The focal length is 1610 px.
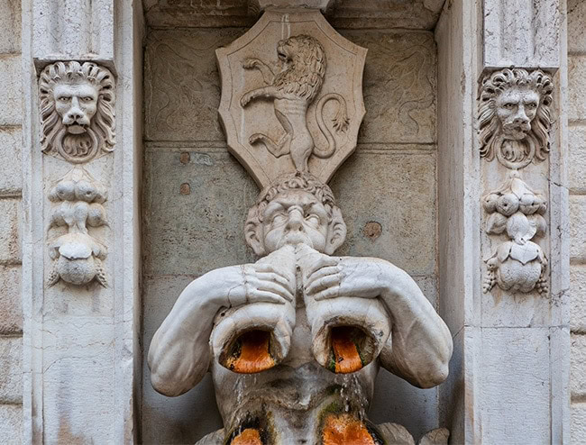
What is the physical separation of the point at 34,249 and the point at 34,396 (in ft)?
1.90

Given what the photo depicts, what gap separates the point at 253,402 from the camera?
616cm

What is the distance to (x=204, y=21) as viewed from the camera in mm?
7199

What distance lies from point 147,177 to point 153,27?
686mm

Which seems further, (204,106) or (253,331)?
(204,106)

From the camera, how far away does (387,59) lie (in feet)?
23.8

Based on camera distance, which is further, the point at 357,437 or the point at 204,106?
the point at 204,106

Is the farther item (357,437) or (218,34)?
(218,34)

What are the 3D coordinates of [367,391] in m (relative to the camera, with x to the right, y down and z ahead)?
(0.29, 0.67, 6.37)

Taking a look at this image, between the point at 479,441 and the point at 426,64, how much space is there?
6.11 ft

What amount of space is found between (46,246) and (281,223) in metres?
0.95

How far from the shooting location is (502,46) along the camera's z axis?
6469 millimetres

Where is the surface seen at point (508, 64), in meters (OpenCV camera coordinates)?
(0.86, -0.63, 6.43)

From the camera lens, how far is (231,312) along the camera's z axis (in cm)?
598

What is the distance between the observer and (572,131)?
6.97 meters

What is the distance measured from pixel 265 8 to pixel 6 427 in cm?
212

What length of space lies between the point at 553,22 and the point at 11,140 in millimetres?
2332

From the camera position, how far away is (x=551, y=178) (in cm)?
646

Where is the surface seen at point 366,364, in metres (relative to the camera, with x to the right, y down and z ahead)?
(0.27, 0.53, 6.02)

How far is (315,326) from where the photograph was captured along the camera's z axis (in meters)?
5.91

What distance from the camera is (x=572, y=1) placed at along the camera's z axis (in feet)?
23.2
